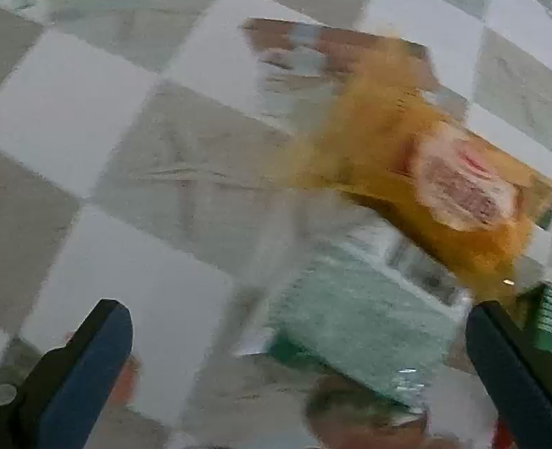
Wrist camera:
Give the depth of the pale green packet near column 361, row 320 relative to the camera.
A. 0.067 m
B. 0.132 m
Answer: B
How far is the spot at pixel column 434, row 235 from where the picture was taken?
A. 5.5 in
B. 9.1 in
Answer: A
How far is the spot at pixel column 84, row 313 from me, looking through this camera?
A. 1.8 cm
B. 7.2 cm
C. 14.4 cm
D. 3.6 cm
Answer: C
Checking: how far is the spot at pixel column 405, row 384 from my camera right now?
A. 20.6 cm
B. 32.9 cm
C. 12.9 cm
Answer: C
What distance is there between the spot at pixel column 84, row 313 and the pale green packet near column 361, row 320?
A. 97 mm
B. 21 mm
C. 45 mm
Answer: A
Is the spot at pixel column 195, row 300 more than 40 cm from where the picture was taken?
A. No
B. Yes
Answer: A
